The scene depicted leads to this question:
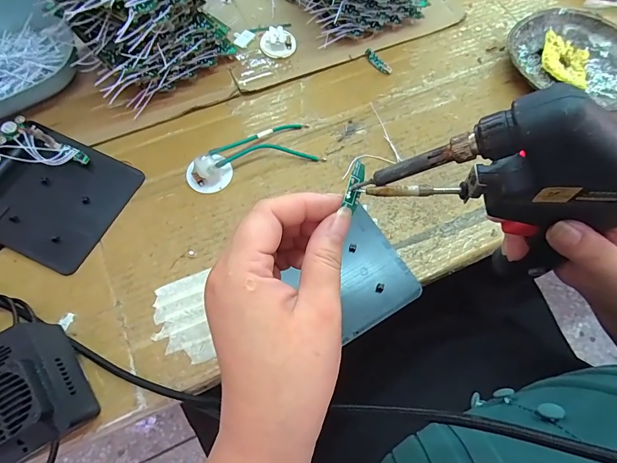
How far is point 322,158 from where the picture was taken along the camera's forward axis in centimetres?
36.6

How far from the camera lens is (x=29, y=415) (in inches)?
8.44

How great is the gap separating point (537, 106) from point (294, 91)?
294 mm

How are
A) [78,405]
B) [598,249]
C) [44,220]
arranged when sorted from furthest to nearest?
[44,220], [78,405], [598,249]

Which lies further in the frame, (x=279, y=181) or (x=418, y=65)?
(x=418, y=65)

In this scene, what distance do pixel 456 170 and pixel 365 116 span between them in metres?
0.108

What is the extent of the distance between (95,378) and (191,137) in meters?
0.229

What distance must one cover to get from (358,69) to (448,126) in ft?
0.393

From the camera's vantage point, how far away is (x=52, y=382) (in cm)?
23.7

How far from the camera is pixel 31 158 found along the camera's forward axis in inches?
12.93

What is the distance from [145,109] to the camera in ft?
1.236

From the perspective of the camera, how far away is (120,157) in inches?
13.99

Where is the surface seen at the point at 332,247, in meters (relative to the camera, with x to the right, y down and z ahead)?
(0.013, 0.008, 0.193)

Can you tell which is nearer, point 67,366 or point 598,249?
point 598,249

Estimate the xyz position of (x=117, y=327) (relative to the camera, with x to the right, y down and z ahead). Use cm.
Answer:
(-15.1, 7.6, 29.4)

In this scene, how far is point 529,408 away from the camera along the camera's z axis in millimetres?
209

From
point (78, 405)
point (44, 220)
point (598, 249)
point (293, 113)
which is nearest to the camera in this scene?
point (598, 249)

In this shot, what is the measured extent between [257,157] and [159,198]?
0.099 m

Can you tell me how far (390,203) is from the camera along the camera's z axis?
34.8 centimetres

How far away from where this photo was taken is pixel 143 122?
0.373 metres

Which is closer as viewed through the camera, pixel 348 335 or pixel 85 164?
pixel 348 335

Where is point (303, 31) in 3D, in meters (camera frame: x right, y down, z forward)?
(-0.006, -0.228, 0.422)

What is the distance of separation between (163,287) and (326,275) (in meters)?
0.181
